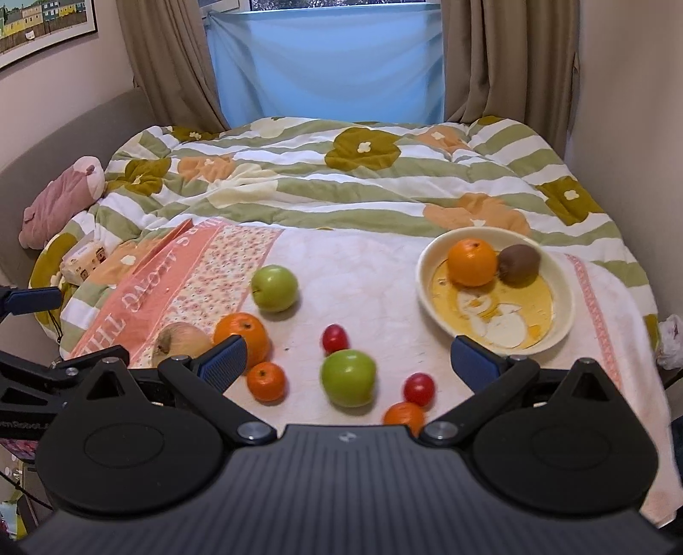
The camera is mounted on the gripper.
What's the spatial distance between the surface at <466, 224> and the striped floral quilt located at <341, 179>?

approximately 383 mm

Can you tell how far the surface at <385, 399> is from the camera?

approximately 280 mm

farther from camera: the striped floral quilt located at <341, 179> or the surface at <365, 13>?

the surface at <365, 13>

